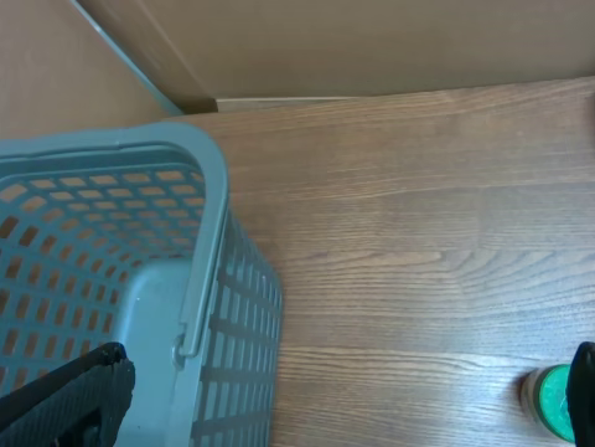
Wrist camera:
Compute the depth of the spot at [407, 221] in camera coordinates. [m] Leave out the unit.
Answer: 0.527
Find the real distance, not the image one, between the spot at [317, 366] and the spot at [120, 112]. [m] Leave out the unit.
Answer: 0.518
Depth to the spot at [120, 112], please. [m] Leave out the unit.
Answer: 0.689
Depth check: which is nearer the camera, the spot at [71, 30] or the spot at [332, 407]?
Answer: spot at [332, 407]
How far apart, point to point, are the spot at [542, 229] and the spot at [407, 221], in m? Leave out the unit.
Answer: 0.165
Is the gap between the camera and the spot at [542, 229] smaller than 1 meter? True or false?
Answer: true
Find the distance between the spot at [579, 239] and the camera. [m] Leave out the unit.
Answer: 0.453
